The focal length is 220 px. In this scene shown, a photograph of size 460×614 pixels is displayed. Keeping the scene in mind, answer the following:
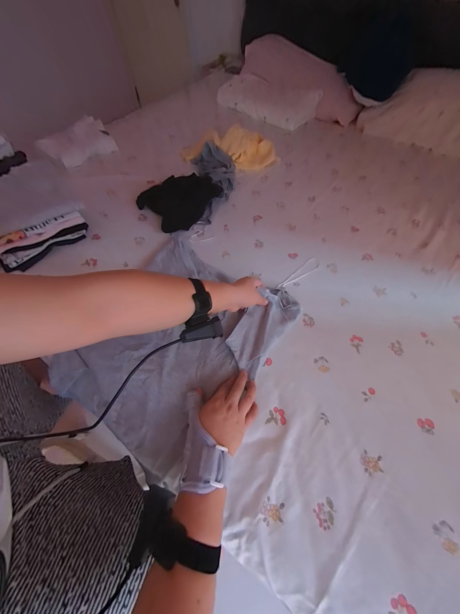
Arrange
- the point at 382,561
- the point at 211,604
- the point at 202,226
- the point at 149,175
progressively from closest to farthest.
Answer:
the point at 211,604, the point at 382,561, the point at 202,226, the point at 149,175

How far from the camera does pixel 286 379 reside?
0.430 m

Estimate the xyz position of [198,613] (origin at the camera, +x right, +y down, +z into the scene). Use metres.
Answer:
(-0.031, 0.307, 0.217)

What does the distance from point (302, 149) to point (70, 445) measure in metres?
1.438

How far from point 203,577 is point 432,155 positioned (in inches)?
56.90

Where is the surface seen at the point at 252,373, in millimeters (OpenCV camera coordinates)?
(45, 130, 423)

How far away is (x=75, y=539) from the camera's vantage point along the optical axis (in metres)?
0.319

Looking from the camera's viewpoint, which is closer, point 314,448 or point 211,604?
point 211,604

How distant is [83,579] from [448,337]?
765 millimetres

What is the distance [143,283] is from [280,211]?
0.593 meters

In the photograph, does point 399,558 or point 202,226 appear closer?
point 399,558

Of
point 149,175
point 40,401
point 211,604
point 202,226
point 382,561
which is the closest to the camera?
point 211,604

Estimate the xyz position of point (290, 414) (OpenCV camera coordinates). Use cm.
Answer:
(11.0, 19.4, 39.1)

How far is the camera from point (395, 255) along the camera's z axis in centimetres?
62.5

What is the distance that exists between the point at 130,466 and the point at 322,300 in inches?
22.86

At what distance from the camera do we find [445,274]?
58.2cm

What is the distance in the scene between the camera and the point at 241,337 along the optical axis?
46.7 cm

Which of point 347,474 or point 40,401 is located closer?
point 347,474

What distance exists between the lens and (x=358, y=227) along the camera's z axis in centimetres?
67.8

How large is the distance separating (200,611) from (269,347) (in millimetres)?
340

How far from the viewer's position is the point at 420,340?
0.474 metres

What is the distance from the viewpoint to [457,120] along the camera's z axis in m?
0.865

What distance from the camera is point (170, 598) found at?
0.224 meters
